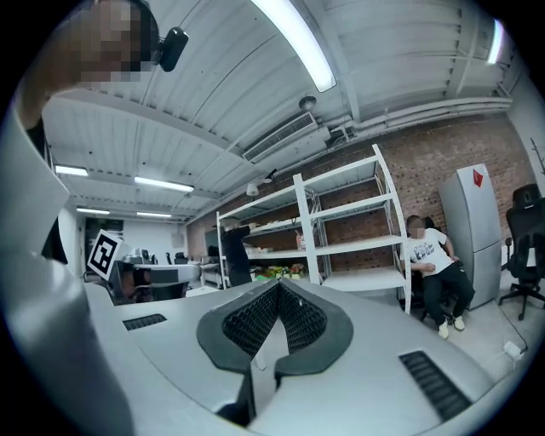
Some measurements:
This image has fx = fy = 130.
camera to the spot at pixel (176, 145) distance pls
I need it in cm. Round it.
approx. 174 centimetres
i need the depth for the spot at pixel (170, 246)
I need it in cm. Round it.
approx. 510 centimetres
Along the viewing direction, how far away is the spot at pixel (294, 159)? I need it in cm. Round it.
approx. 222 centimetres
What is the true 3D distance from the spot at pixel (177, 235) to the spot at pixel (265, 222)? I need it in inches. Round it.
approx. 213 inches
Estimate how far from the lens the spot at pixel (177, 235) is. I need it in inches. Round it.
approx. 215 inches
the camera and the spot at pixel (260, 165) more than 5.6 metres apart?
no
